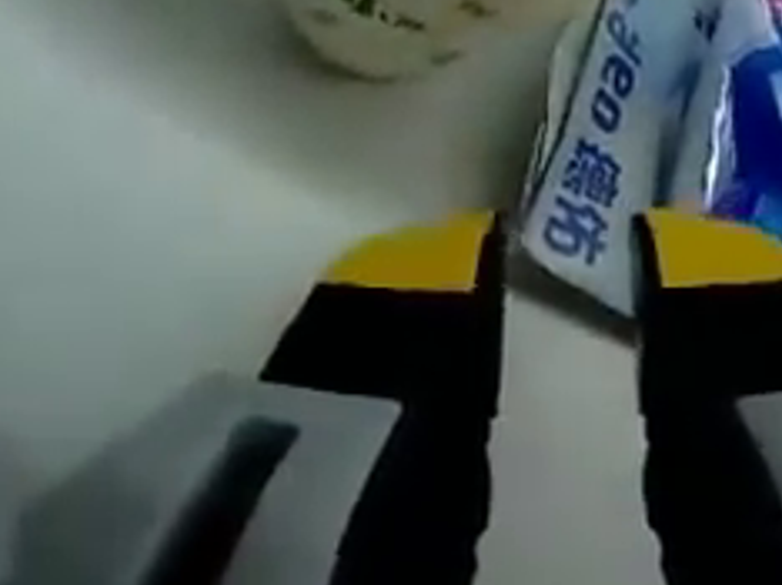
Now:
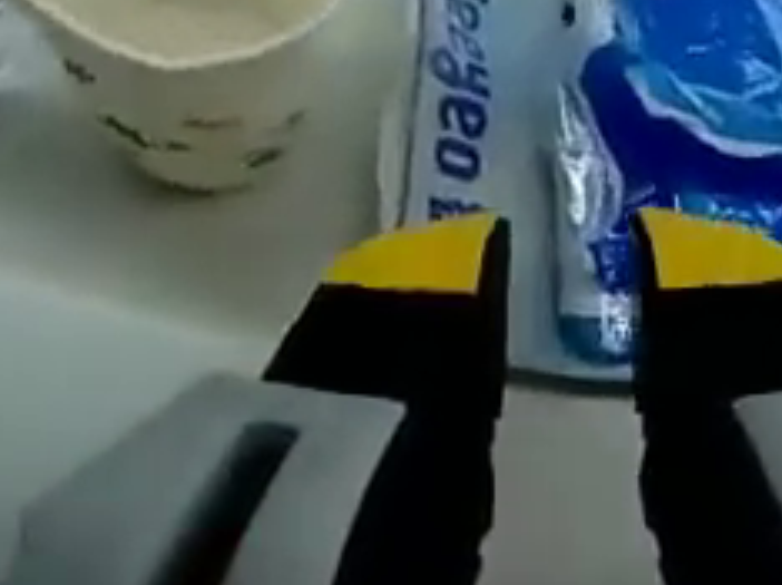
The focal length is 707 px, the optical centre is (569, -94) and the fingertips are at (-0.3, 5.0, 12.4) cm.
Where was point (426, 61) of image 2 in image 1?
[604, 19]
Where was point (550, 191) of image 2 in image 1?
[660, 160]
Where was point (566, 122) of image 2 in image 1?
[721, 97]
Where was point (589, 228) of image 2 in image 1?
[711, 193]
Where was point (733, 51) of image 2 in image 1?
out of view
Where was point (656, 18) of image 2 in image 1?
[779, 44]
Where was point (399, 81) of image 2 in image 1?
[575, 29]
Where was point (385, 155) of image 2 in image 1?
[555, 87]
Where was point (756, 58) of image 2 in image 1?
out of view
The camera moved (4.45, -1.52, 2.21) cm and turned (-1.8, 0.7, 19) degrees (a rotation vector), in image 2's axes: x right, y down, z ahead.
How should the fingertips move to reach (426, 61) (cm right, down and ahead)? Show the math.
Match in image 1: (604, 19)
Lens distortion: small
Corrected for the turn = (604, 19) rotated by (1.8, -0.7, -19) degrees = (626, -19)
Disparity in x = 626 - 426 = 200 px
Pixels from centre = 626 - 569 = 57 px
Depth = (focal length * move right - pixels from centre * move ahead) / disparity = (707 * 4.45 - 57 * 2.21) / 200 = (3146.15 - 125.97) / 200 = 3020.18 / 200 = 15.1 cm
Right of the camera ~ -3.2 cm
Down from the camera ~ 3.4 cm
From the fingertips = (right, down, depth) - fingertips = (-3.2, 3.4, 15.1) - (-0.3, 5.0, 12.4) = (-2.9, -1.6, 2.7) cm
If I closed now, would that point be between the fingertips? no
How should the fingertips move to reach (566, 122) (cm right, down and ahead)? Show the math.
Match in image 1: (721, 97)
Lens distortion: small
Corrected for the turn = (721, 97) rotated by (1.8, -0.7, -19) degrees = (761, 16)
Disparity in x = 761 - 566 = 195 px
Pixels from centre = 761 - 569 = 192 px
Depth = (focal length * move right - pixels from centre * move ahead) / disparity = (707 * 4.45 - 192 * 2.21) / 195 = (3146.15 - 424.32) / 195 = 2721.83 / 195 = 14.0 cm
Right of the camera = (x - centre x) * depth / focal length = (566 - 569) * 14.0 / 707 = -0.1 cm
Down from the camera = (y - centre y) * depth / focal length = (122 - (-94)) * 14.0 / 707 = 4.3 cm
From the fingertips = (right, down, depth) - fingertips = (-0.1, 4.3, 14.0) - (-0.3, 5.0, 12.4) = (0.2, -0.7, 1.6) cm
If I closed now, would that point be between the fingertips? no
